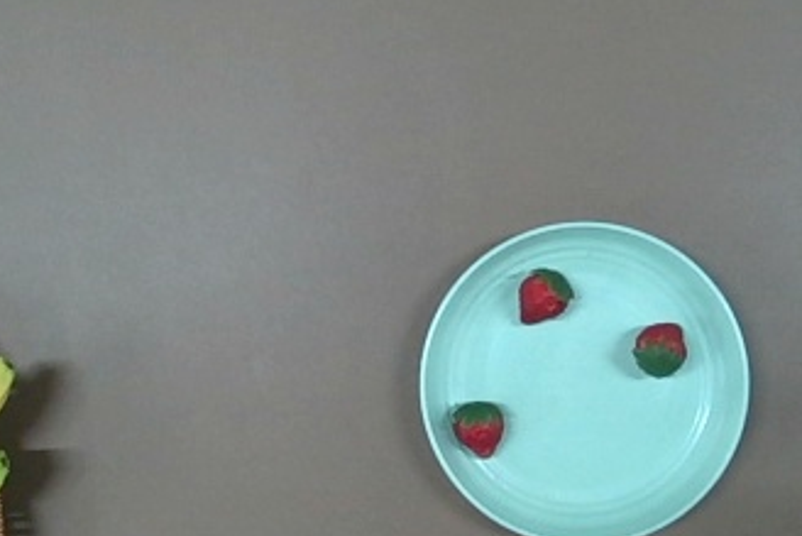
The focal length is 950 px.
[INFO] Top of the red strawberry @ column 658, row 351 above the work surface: 35 millimeters
